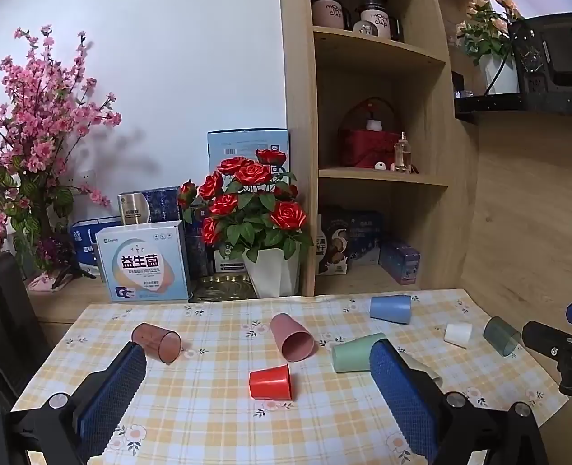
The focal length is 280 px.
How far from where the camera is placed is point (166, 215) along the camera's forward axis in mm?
824

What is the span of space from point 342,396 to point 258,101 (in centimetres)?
93.6

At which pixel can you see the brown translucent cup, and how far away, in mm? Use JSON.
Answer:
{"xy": [157, 343], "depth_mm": 466}

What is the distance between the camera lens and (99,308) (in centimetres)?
66.9

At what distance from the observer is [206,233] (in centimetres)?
67.1

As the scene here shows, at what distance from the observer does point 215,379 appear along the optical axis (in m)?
0.458

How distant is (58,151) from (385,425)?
1.302 m

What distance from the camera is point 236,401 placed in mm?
411

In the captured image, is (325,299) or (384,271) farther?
(384,271)

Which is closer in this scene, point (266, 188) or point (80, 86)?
point (266, 188)

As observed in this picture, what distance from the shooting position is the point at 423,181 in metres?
0.704

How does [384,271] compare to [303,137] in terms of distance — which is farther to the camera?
[384,271]

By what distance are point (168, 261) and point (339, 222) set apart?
22.08 inches

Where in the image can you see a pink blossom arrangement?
[28, 142]

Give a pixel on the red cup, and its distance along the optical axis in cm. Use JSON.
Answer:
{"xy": [271, 382], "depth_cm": 40.2}

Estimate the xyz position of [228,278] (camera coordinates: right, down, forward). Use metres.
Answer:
(-0.196, 0.158, 0.932)

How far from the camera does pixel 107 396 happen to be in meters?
0.066

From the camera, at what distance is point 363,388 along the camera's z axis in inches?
17.36

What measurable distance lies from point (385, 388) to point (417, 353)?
0.547 metres

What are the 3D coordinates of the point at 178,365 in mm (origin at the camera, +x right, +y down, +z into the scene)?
(-216, 268, 487)
